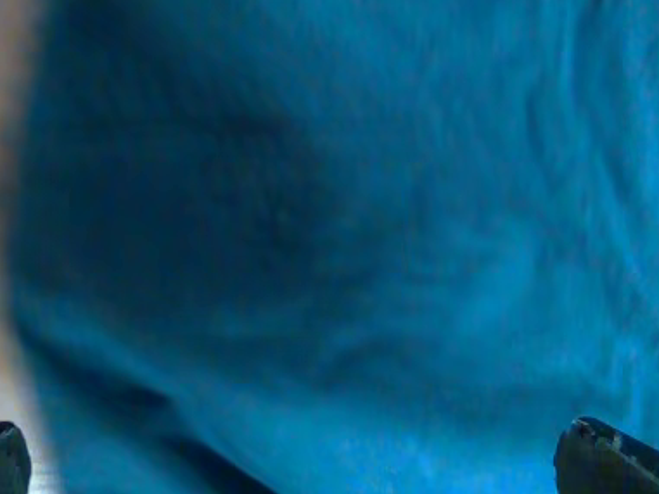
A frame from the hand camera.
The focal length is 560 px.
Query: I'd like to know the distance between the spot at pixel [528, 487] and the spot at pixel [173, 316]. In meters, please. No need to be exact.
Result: About 0.15 meters.
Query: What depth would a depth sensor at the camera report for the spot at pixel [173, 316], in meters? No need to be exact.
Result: Around 0.18 meters.
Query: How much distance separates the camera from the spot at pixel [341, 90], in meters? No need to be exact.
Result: The depth is 0.20 meters.
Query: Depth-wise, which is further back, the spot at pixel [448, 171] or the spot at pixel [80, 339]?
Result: The spot at pixel [448, 171] is more distant.
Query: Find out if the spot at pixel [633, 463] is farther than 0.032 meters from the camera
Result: yep
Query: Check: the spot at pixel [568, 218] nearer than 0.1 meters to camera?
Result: nope
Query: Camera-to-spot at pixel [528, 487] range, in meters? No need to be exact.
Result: It's 0.22 meters away.
